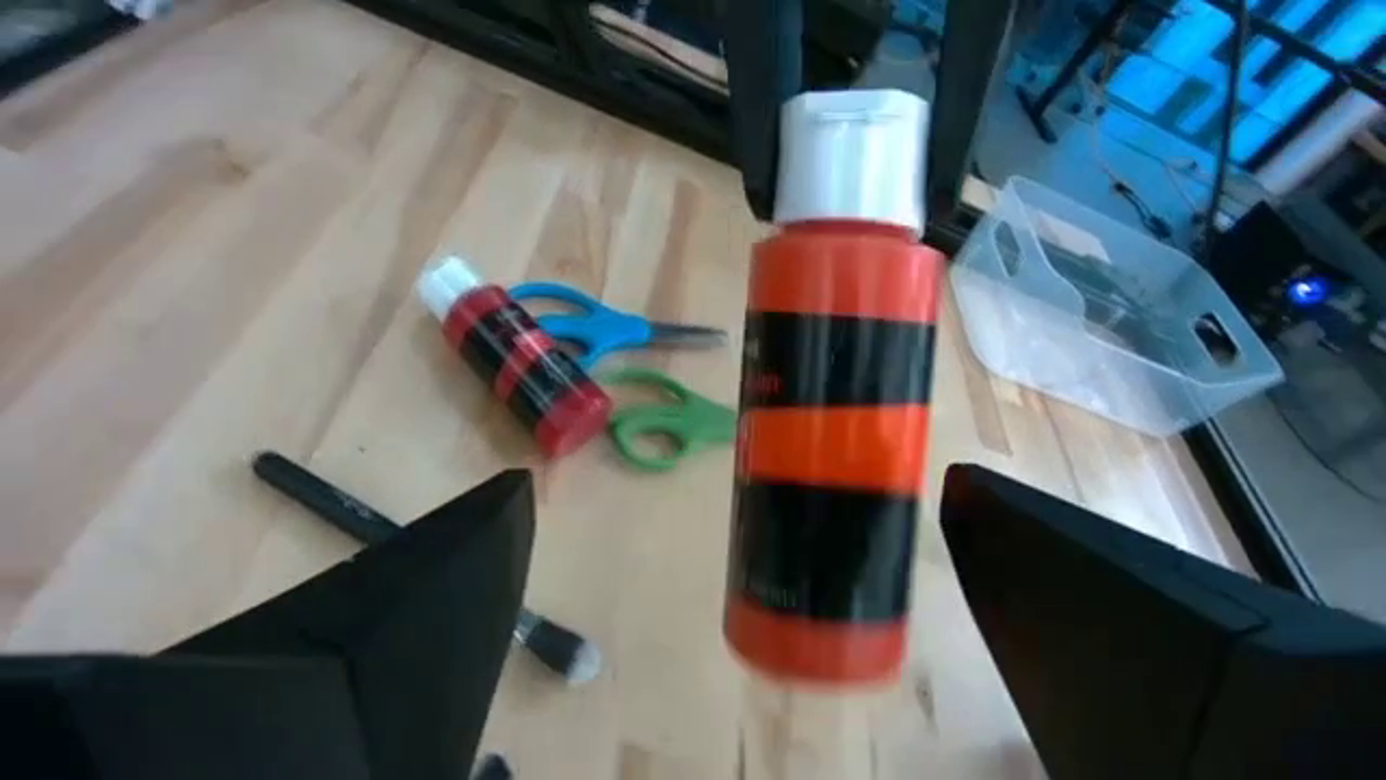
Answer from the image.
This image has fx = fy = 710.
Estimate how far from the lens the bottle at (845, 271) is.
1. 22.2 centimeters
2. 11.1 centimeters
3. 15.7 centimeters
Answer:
2
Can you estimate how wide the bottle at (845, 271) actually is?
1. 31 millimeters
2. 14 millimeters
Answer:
1
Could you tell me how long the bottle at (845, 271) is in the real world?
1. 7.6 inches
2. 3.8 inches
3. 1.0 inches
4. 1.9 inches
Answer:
2
